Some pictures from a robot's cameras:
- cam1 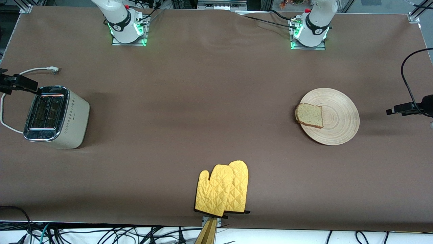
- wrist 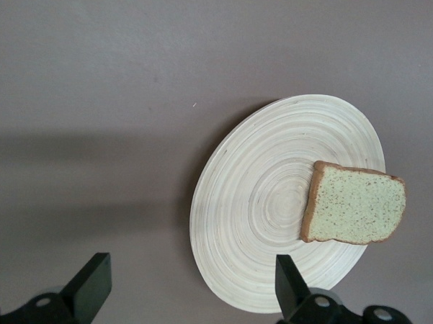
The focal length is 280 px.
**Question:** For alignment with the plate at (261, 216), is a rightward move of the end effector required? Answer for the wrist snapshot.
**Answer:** yep

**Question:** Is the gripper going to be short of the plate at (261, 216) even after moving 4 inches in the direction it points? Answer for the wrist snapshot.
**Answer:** yep

